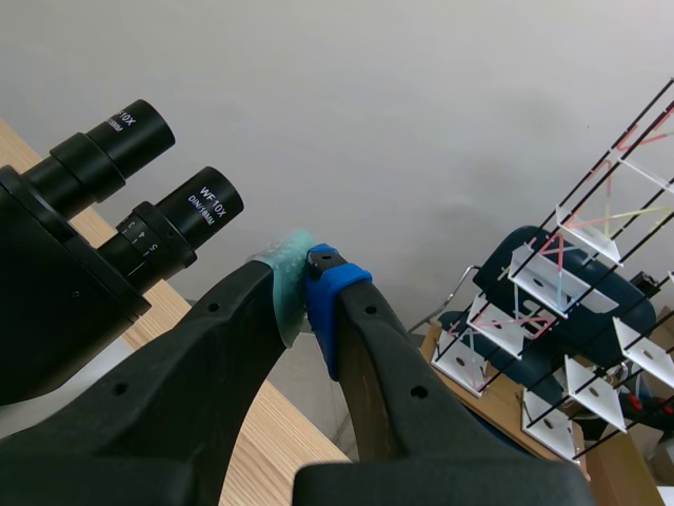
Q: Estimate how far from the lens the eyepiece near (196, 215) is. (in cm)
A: 19.1cm
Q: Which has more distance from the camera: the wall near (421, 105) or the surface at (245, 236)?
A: the surface at (245, 236)
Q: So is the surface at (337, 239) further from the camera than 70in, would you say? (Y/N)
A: N
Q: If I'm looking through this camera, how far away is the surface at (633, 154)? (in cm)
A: 124.3cm
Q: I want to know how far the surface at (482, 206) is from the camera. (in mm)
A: 1326mm
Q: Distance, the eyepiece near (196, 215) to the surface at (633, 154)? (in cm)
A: 144.7cm
